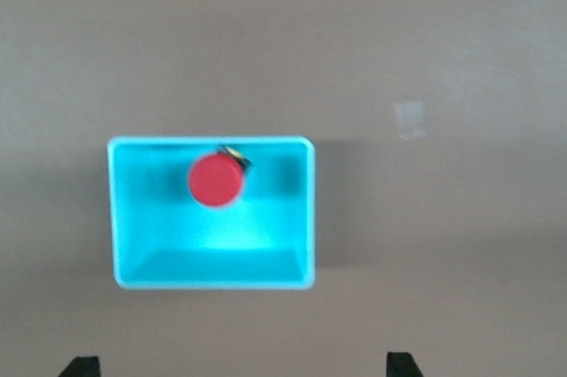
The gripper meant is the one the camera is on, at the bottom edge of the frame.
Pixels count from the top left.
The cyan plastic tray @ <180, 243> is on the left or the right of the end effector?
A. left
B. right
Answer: A.
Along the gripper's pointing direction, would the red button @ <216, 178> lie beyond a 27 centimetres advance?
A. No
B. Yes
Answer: A.
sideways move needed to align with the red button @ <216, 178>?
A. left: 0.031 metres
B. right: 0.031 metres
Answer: A.
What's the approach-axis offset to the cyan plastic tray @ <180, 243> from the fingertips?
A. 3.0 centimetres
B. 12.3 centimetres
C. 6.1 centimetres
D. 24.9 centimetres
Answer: D.
